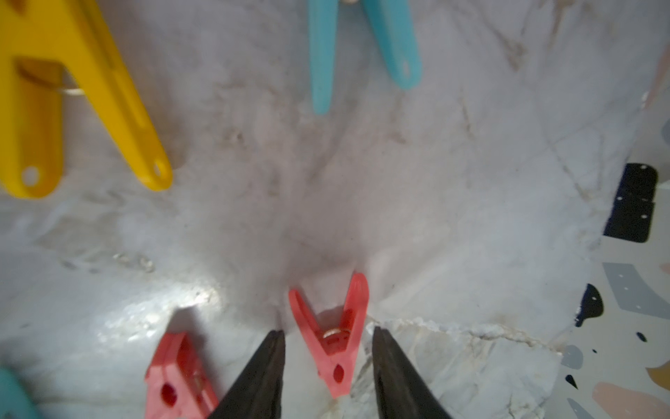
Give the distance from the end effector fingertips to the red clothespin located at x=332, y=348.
0.3 centimetres
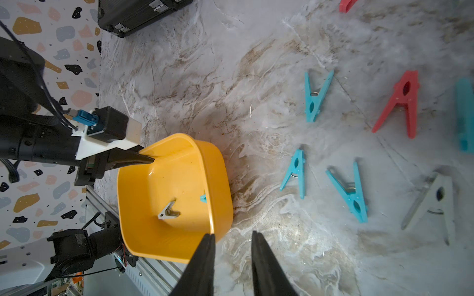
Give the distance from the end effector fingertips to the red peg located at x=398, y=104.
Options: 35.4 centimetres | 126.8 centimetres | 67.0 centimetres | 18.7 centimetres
18.7 centimetres
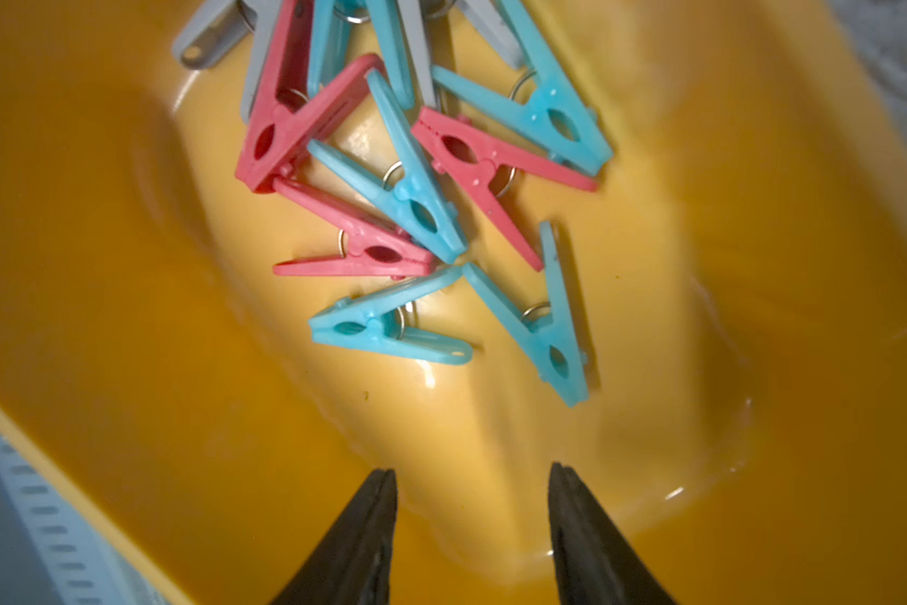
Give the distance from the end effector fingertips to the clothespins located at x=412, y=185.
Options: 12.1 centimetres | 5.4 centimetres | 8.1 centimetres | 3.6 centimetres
8.1 centimetres
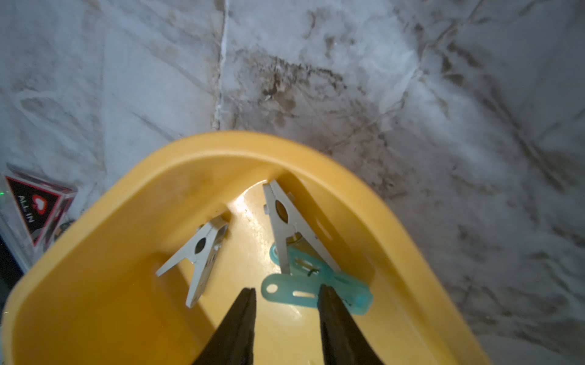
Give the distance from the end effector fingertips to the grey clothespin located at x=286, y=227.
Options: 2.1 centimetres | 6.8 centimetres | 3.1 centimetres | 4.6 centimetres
3.1 centimetres
